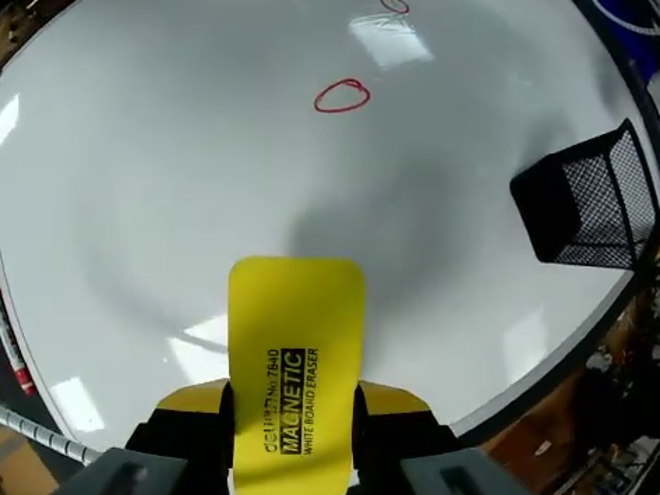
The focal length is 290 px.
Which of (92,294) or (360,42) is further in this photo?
(360,42)

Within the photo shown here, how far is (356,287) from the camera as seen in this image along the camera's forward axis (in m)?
0.100

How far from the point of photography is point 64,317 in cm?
15.9

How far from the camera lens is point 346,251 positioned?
179 mm

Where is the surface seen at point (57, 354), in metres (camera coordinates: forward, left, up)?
(0.157, 0.228, -0.091)

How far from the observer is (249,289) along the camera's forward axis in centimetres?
9.4

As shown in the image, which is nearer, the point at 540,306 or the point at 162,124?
the point at 162,124

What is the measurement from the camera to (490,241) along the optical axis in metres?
0.189

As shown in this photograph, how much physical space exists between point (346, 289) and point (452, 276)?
0.116 meters

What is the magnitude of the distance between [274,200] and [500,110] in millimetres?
195

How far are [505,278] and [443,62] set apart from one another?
0.172 m

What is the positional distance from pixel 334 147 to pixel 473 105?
12.1 cm

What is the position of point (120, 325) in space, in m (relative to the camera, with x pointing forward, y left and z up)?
(0.164, 0.147, -0.055)

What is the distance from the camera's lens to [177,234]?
0.169 metres

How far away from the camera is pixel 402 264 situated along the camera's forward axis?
182mm

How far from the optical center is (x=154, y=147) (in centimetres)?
16.8

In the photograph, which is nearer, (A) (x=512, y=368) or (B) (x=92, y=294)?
(B) (x=92, y=294)
